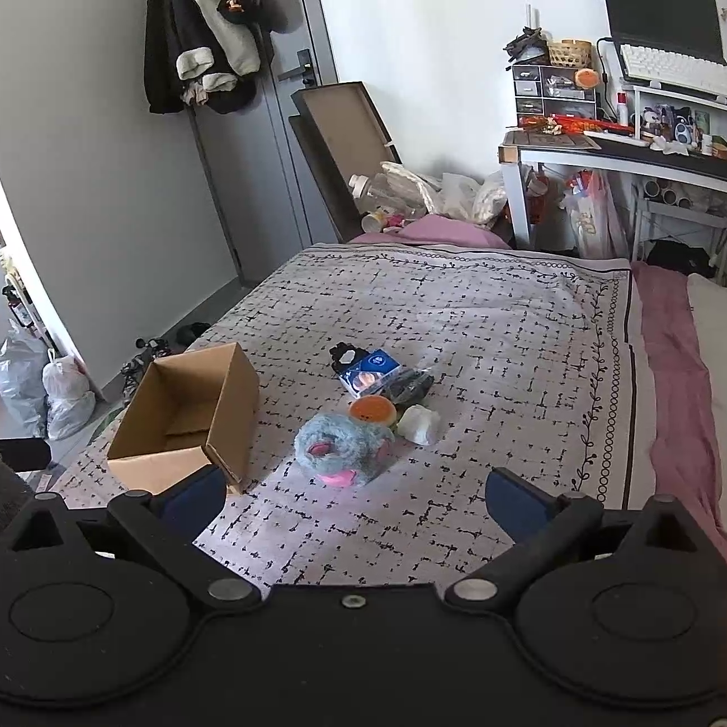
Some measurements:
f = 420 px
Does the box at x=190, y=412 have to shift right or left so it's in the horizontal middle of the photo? Right.
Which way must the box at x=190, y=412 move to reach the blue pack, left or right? Right.
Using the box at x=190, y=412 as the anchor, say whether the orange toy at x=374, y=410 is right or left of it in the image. Right.
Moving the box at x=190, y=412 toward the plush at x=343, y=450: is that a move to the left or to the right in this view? Right.
